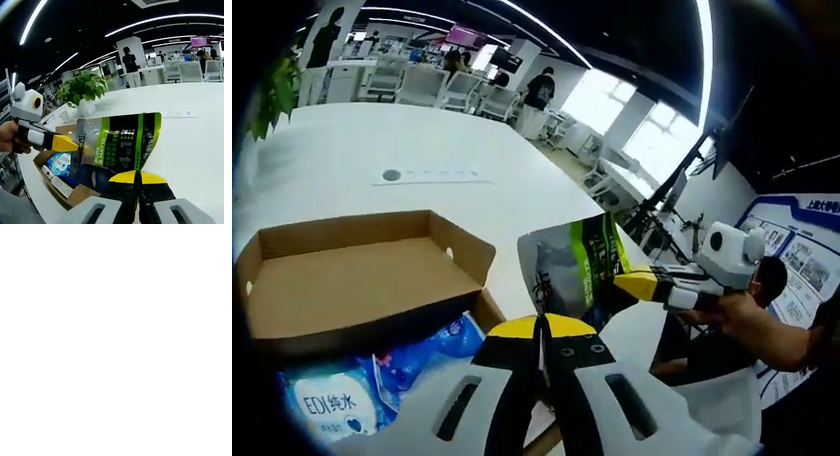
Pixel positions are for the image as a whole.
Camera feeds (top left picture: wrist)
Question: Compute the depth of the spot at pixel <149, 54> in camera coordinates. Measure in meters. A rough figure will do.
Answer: 5.28 meters

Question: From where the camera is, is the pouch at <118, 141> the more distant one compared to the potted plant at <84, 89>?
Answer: no

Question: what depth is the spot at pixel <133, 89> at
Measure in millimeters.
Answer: 1085 millimeters

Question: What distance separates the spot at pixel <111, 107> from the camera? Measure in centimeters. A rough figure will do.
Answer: 78 centimeters

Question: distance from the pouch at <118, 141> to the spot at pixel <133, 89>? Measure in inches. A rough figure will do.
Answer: 39 inches

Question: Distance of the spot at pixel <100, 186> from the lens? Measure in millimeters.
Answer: 137 millimeters

